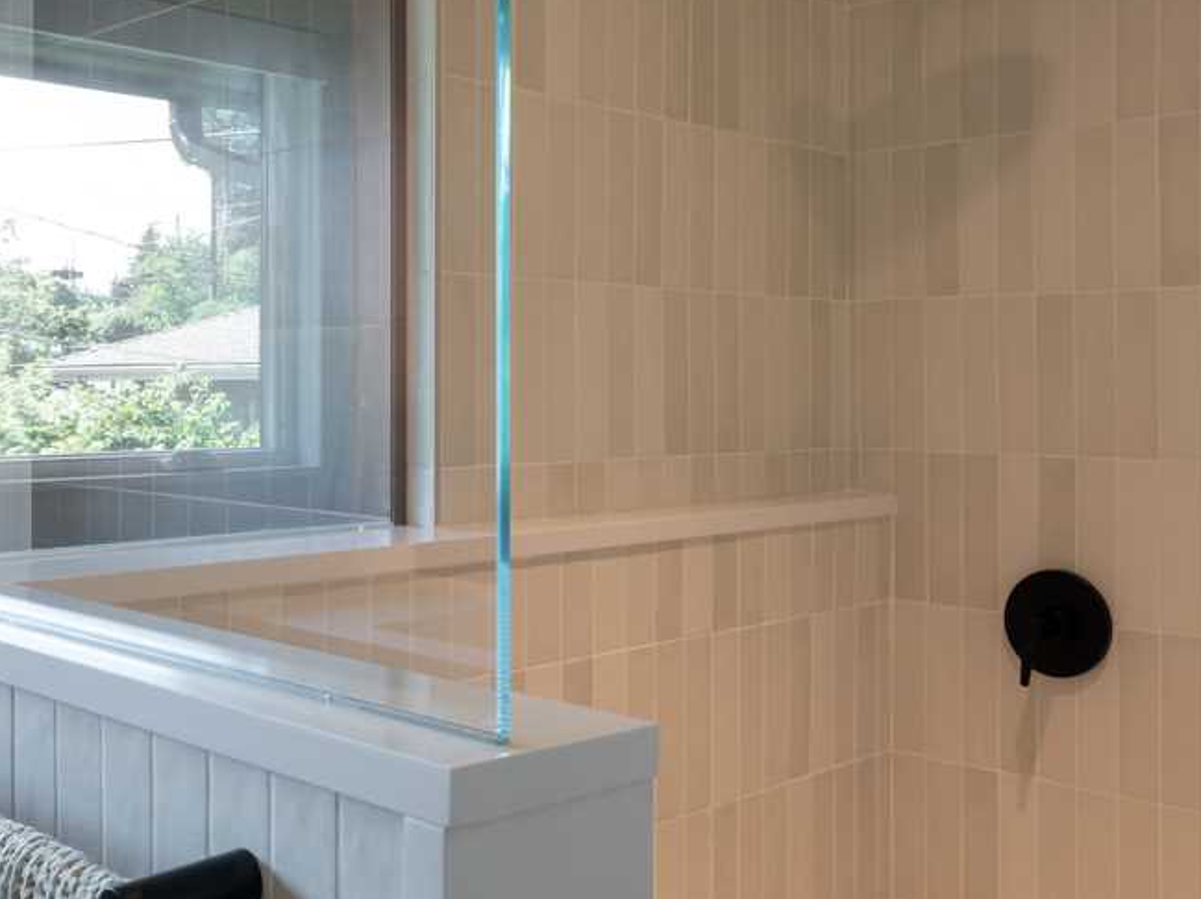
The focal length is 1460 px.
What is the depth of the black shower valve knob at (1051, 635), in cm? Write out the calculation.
Edges: (1056, 568), (1056, 684)
True size ≈ 17.5 cm
Size in pixels = 684 - 568 = 116 px
Distance from the camera = focal length · true size / size in pixels = 1460 · 17.5 / 116 = 220.3 cm
